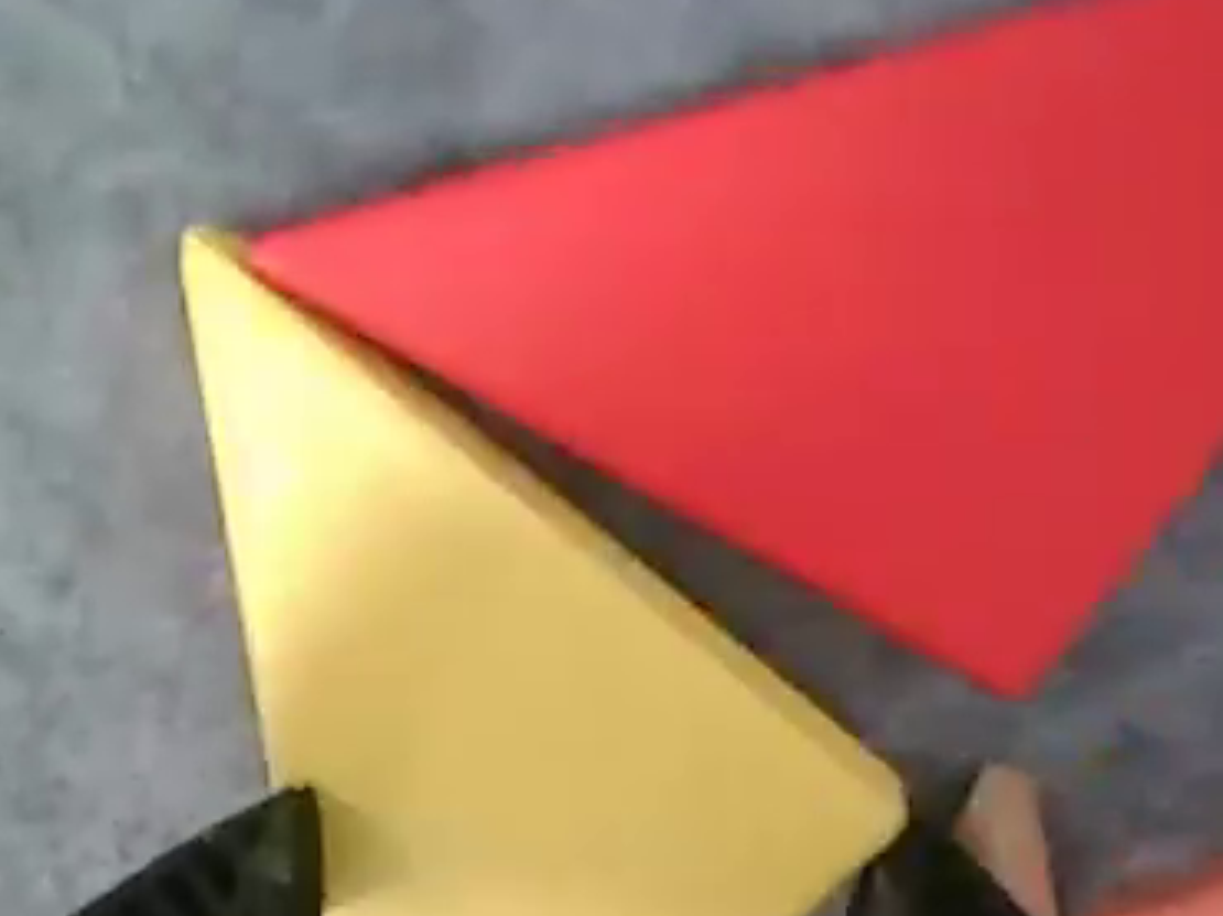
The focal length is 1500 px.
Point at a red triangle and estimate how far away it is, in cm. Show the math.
Position in the image: (920, 319)
Edges: (858, 66), (1035, 676)
Apparent size = √((1035 − 858)² + (676 − 66)²) = 635 px
Physical size ≈ 4.7 cm
Distance from the camera = focal length × physical size / apparent size = 1500 × 4.7 / 635 = 11.1 cm
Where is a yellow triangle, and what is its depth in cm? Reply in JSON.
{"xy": [547, 775], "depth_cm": 11.5}
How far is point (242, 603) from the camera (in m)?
0.122
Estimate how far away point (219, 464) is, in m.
0.117
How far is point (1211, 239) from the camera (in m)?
0.105
